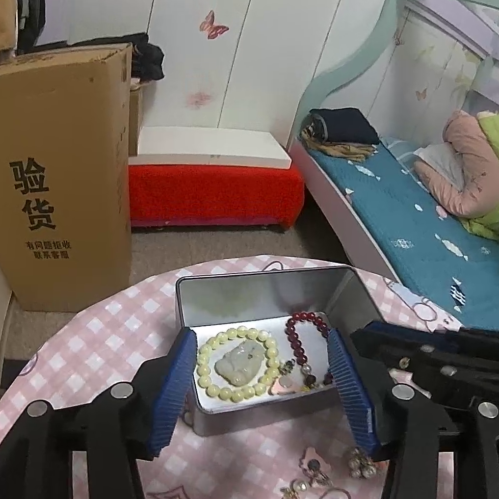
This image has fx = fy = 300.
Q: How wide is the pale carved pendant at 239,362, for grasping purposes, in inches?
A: 1.1 inches.
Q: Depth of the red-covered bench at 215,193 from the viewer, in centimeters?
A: 122.1 centimeters.
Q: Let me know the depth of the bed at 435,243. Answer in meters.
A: 1.025 meters.
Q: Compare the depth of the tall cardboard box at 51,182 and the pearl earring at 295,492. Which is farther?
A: The tall cardboard box.
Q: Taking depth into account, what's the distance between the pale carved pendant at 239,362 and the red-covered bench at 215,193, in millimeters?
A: 1066 millimeters.
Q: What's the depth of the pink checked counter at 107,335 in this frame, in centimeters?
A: 22.3 centimeters.
